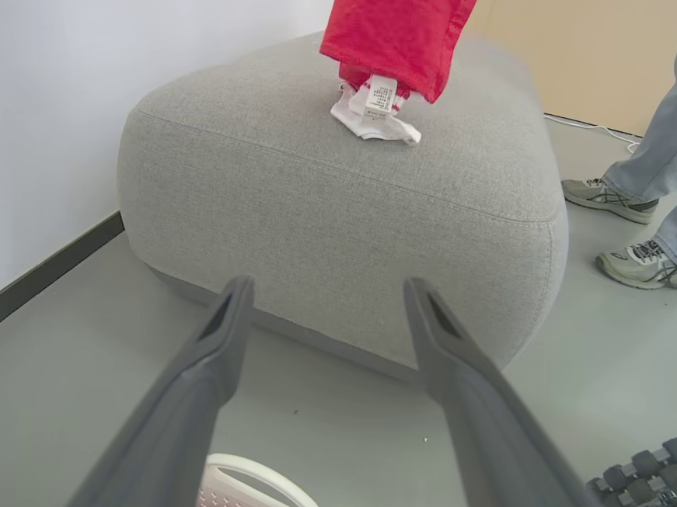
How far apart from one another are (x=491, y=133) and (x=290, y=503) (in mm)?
420

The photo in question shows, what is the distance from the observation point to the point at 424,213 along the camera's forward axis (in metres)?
0.359

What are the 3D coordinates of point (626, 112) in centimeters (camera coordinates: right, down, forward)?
(126.6, -61.7, 161.5)

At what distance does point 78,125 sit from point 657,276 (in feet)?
3.808

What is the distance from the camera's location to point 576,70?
1.567 meters

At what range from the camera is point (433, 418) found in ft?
1.745

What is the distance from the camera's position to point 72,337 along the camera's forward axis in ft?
1.788

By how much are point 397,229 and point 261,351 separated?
0.317 meters

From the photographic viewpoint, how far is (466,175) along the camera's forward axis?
0.364m

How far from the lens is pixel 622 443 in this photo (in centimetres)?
54.2

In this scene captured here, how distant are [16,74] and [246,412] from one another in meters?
0.529

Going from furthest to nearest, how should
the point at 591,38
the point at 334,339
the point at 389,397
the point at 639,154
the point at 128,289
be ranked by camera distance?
the point at 591,38 → the point at 639,154 → the point at 128,289 → the point at 389,397 → the point at 334,339

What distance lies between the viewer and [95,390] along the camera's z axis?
49.2 cm

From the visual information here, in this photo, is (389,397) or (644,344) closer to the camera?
(389,397)

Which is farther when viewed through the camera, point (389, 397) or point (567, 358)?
point (567, 358)

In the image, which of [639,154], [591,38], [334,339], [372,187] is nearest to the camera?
[372,187]

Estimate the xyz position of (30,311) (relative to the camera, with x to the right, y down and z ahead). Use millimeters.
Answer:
(-467, 89, 567)

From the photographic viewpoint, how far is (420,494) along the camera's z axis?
45.6 cm

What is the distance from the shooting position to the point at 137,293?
62.3 centimetres

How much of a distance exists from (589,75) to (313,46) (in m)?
1.539

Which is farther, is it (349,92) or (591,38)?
(591,38)

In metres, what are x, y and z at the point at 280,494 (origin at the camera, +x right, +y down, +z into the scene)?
(-0.047, 0.198, 0.319)

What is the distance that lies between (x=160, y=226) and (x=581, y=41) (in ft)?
5.945
